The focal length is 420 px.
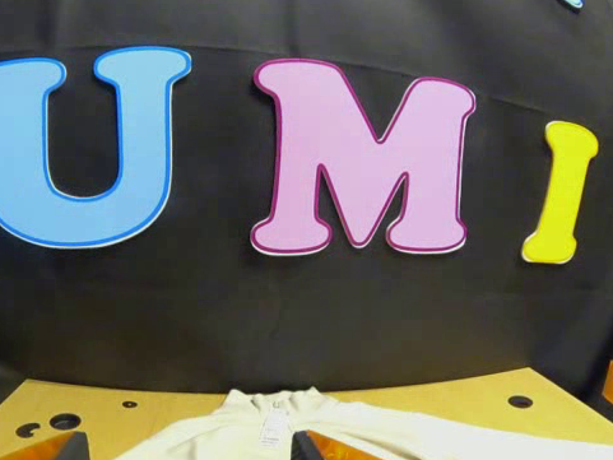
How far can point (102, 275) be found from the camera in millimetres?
540

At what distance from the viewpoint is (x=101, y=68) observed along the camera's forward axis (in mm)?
464

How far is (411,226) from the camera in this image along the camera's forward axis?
604 mm

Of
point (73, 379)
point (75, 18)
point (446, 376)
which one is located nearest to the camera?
point (75, 18)

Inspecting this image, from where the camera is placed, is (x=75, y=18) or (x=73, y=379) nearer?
(x=75, y=18)

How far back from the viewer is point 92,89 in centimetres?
47.1

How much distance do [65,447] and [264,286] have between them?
0.49 meters

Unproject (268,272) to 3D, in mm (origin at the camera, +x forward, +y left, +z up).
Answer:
(595, 55, -70)

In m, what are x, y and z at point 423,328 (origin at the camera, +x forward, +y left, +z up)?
(0.665, -0.208, -0.182)

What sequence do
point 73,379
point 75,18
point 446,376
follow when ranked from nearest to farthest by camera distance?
1. point 75,18
2. point 73,379
3. point 446,376

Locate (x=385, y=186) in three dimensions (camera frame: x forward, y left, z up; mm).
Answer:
(583, -116, 71)

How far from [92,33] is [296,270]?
0.49m

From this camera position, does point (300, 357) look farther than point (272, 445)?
Yes

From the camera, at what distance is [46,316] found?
537mm

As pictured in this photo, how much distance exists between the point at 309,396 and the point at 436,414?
0.775 ft

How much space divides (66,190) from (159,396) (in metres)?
0.43

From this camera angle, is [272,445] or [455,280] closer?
[272,445]

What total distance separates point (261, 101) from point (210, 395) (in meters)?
0.55

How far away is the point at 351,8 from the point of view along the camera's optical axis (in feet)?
1.72

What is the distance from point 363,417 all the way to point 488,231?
398mm

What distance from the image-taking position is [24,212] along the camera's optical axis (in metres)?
0.47

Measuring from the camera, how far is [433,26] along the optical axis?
1.787 ft

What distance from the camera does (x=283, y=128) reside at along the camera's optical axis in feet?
1.76
